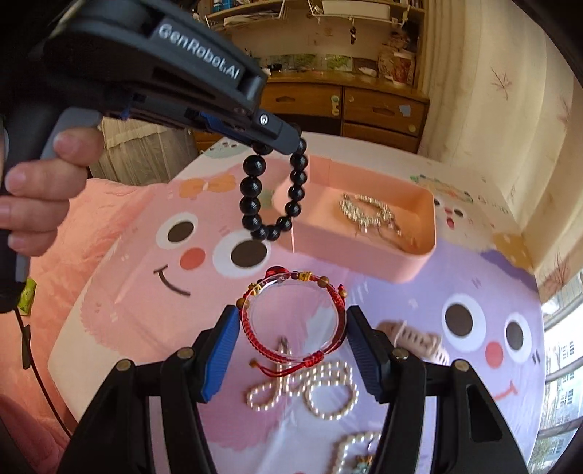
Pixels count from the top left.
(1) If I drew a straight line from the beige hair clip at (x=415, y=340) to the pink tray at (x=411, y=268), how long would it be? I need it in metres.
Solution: Roughly 0.083 metres in a straight line.
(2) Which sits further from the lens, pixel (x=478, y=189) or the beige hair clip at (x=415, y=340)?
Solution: That's pixel (x=478, y=189).
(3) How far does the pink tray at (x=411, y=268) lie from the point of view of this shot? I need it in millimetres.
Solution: Depth: 191 millimetres.
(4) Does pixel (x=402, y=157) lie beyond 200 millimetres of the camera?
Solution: yes
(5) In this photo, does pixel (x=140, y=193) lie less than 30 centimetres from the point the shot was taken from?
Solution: no
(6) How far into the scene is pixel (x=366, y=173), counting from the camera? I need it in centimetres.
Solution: Its depth is about 27.2 centimetres.
